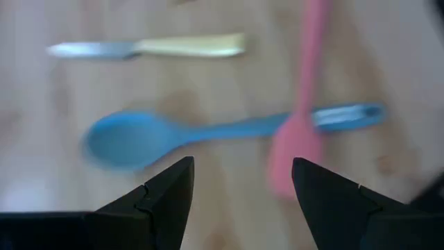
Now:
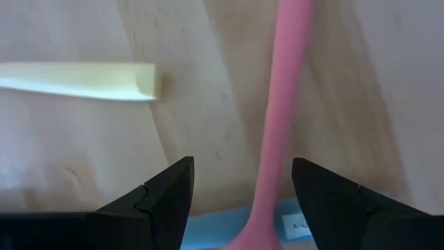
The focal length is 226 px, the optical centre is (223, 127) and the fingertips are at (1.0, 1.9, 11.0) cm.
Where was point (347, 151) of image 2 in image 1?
[350, 84]
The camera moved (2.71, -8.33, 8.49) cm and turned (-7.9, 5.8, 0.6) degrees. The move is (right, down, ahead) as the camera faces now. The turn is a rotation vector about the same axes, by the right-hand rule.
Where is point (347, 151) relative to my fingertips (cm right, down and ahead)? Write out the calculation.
Same point in image 1: (350, 84)
Lens distortion: small
With the camera's turn undone = (350, 84) rotated by (7.9, -5.8, -0.6) degrees = (325, 52)
Disparity in y = 52 - 151 = -99 px
Pixels from centre = 52 - 127 = -75 px
Depth = (focal length * move down - pixels from centre * move ahead) / disparity = (226 * (-8.33) - (-75) * 8.49) / (-99) = (-1882.58 - (-636.75)) / (-99) = -1245.83 / (-99) = 12.6 cm
Right of the camera = (x - centre x) * depth / focal length = (347 - 223) * 12.6 / 226 = 6.9 cm
Down from the camera = (y - centre y) * depth / focal length = (151 - 127) * 12.6 / 226 = 1.3 cm
From the fingertips = (right, down, depth) - fingertips = (6.9, 1.3, 12.6) - (1.0, 1.9, 11.0) = (5.9, -0.6, 1.6) cm
If I closed now, would that point be between the fingertips? no
